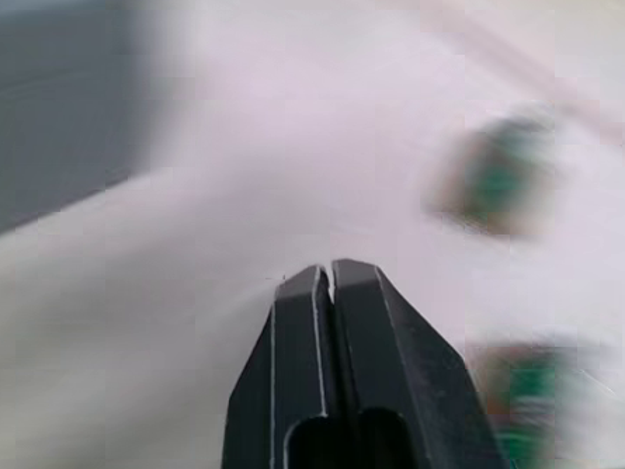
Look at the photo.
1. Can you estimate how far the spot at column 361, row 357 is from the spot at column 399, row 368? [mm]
5 mm
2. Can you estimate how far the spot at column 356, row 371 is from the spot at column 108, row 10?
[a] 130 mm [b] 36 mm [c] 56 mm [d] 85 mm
[d]
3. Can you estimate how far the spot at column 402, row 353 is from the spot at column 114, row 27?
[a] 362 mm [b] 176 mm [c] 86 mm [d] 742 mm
[c]
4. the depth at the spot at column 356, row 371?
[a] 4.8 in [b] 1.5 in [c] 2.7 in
[c]
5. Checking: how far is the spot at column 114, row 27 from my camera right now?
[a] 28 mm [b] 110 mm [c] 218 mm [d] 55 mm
[b]
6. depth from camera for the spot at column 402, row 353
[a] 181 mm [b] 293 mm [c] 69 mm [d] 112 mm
[c]
